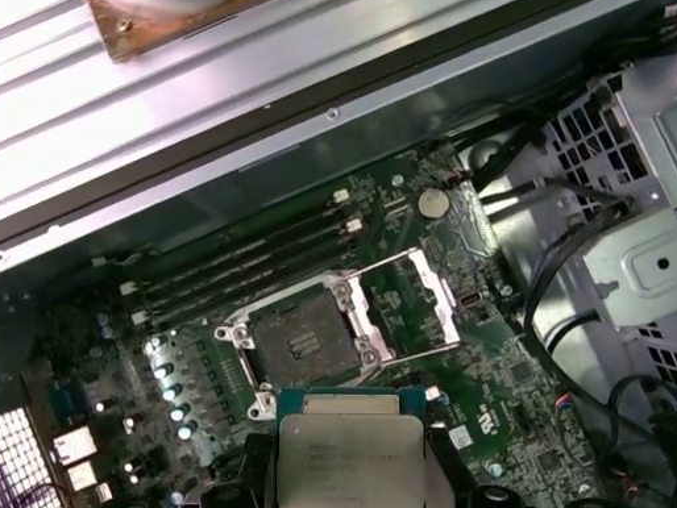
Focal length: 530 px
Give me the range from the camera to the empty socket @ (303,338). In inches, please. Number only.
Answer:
13.3
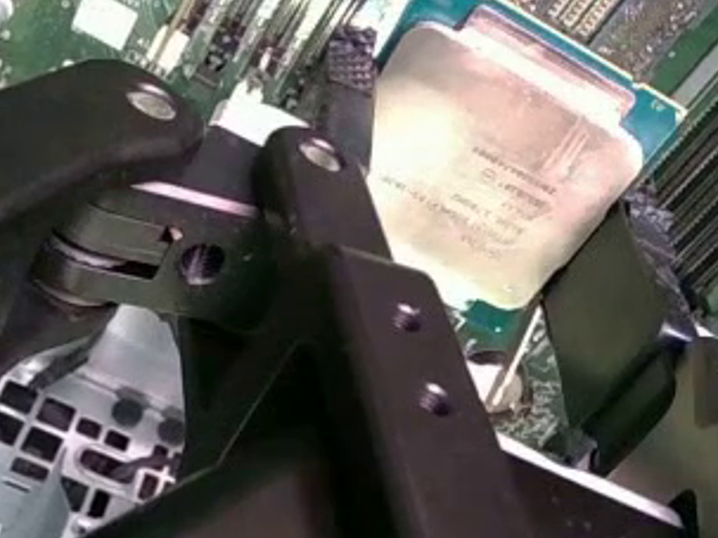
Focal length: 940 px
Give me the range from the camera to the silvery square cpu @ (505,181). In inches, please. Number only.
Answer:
5.6
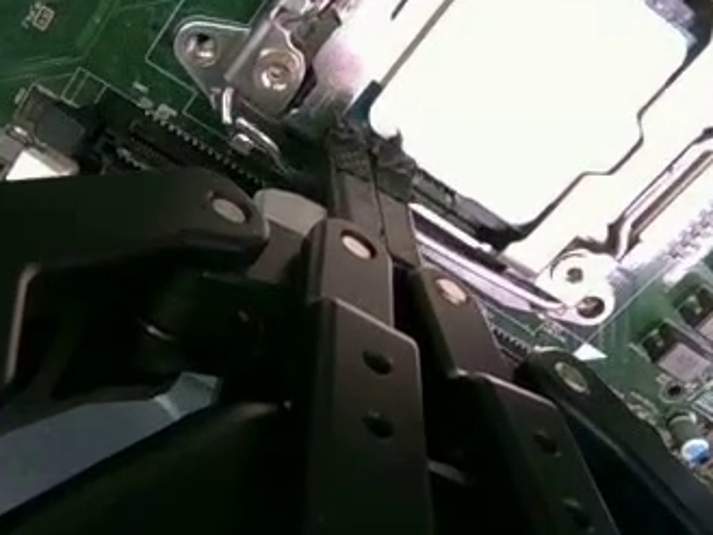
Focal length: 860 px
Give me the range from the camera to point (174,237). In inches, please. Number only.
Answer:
3.9
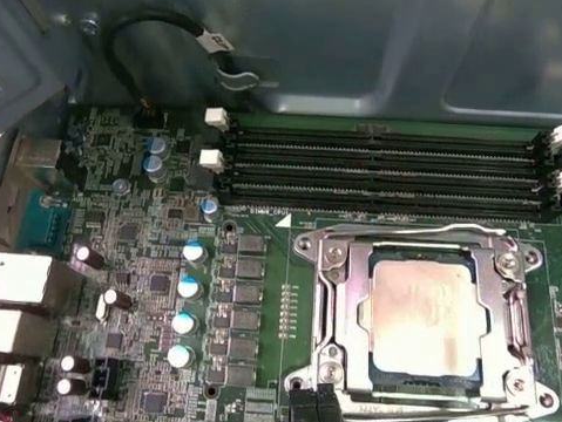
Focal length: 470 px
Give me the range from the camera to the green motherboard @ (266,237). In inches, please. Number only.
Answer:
7.7
